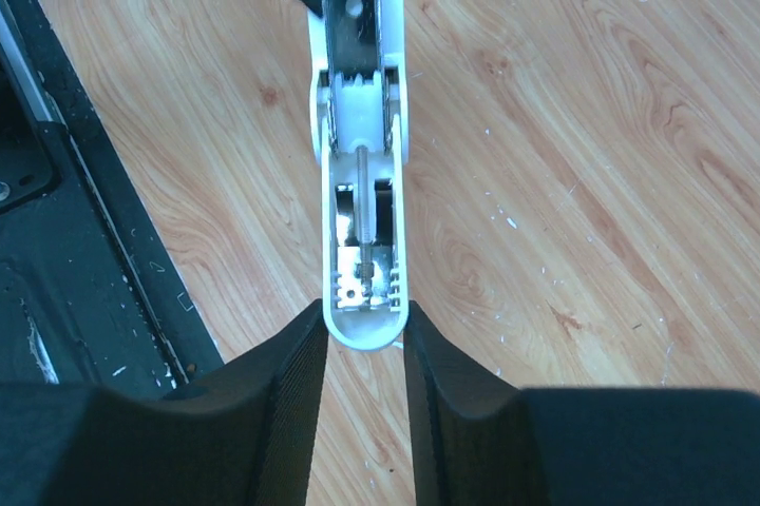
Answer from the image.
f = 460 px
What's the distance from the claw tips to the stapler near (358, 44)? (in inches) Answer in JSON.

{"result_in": 3.2}

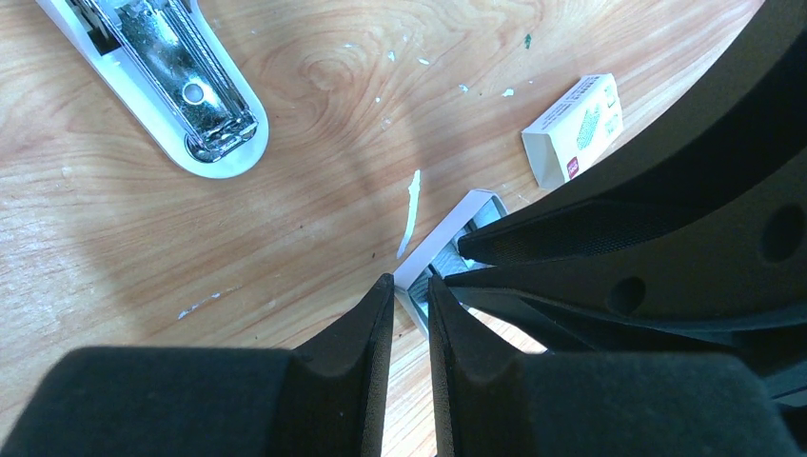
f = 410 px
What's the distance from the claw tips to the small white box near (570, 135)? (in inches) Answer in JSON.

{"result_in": 3.9}

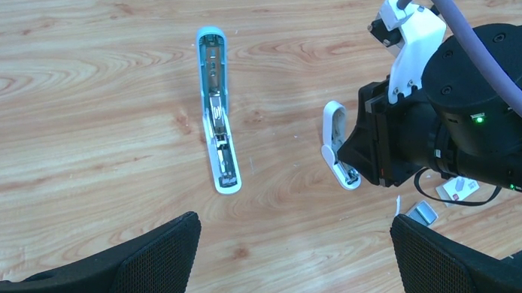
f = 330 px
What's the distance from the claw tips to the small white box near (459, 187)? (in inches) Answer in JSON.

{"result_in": 14.4}

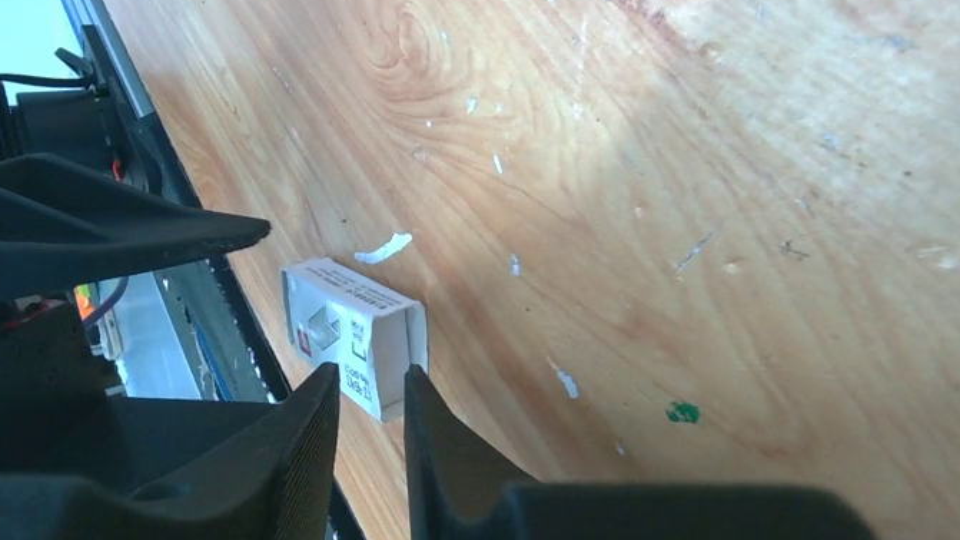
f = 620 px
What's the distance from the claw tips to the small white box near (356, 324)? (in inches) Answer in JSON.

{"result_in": 0.7}

